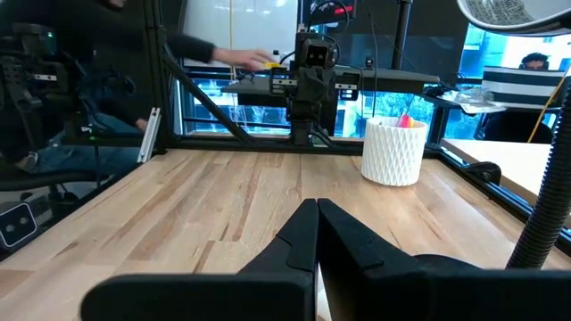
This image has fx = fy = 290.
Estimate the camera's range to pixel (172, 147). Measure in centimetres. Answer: 79.7 centimetres or so.
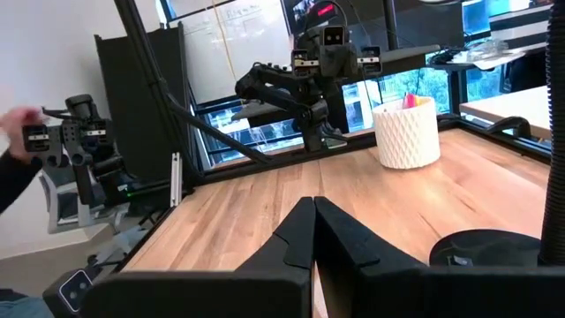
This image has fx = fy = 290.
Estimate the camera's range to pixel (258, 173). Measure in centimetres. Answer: 80.9 centimetres or so.
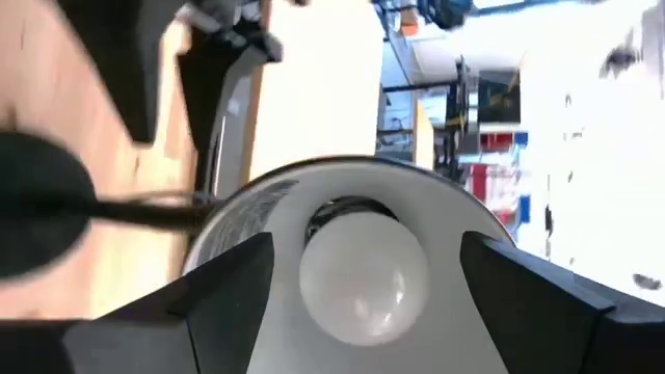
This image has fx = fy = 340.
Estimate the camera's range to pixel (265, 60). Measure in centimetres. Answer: 25.3 centimetres or so.
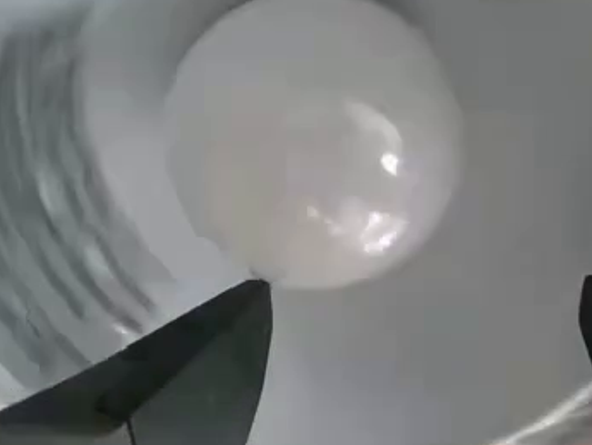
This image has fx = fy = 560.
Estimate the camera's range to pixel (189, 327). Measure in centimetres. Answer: 8.5 centimetres or so.
